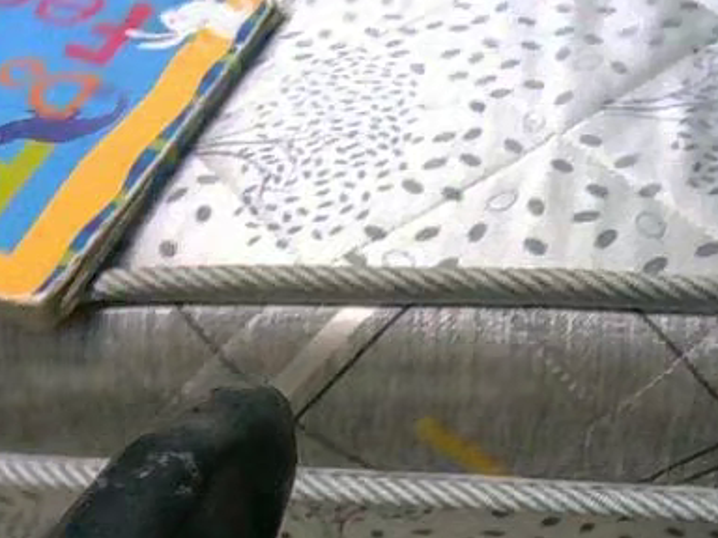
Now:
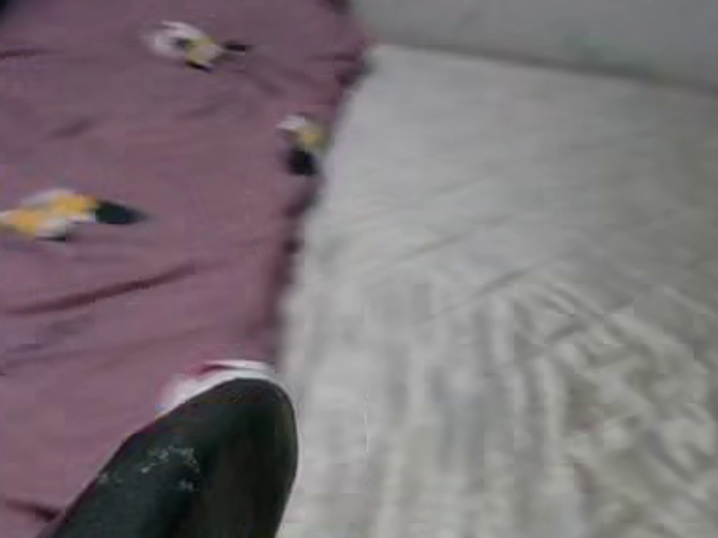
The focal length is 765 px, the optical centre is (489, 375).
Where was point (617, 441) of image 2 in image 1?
out of view
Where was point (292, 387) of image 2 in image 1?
out of view
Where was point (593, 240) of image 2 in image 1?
out of view
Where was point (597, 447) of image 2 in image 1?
out of view
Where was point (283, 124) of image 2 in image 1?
out of view
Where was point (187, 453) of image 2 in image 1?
on the gripper
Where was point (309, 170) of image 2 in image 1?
out of view
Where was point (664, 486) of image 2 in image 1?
out of view
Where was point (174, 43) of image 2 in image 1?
out of view
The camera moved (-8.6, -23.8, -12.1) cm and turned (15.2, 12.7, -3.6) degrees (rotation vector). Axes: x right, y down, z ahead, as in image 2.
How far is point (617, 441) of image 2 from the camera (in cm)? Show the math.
In image 1: out of view, so can't triangulate
Depth by eye: about 62.8 cm
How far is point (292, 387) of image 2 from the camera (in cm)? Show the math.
In image 1: out of view, so can't triangulate
Depth by eye: about 62.4 cm
